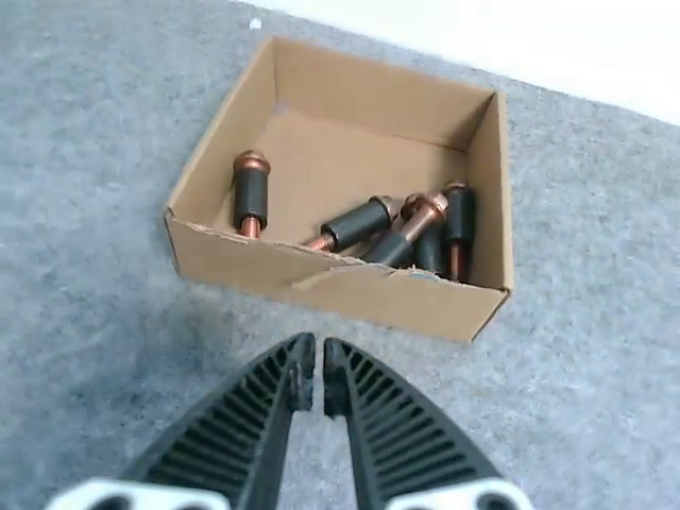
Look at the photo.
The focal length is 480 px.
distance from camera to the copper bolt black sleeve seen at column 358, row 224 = 26.1 cm
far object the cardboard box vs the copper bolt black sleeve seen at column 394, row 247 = The cardboard box
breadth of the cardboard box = 15.4 cm
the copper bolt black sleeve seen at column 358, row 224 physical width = 1.7 cm
